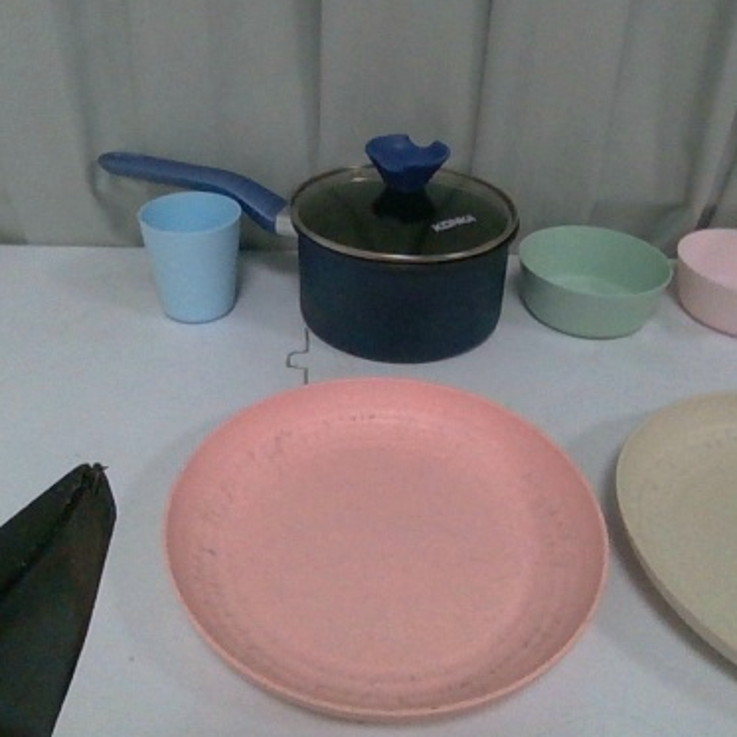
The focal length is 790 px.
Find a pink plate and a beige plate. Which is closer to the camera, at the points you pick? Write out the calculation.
Pink plate: pixel (388, 550), depth: about 42.1 cm
Beige plate: pixel (694, 463), depth: about 46.9 cm
Depths: 42.1 < 46.9
Closer to the camera: pink plate
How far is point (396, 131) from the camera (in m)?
0.632
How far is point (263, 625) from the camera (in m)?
0.379
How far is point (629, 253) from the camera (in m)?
0.654
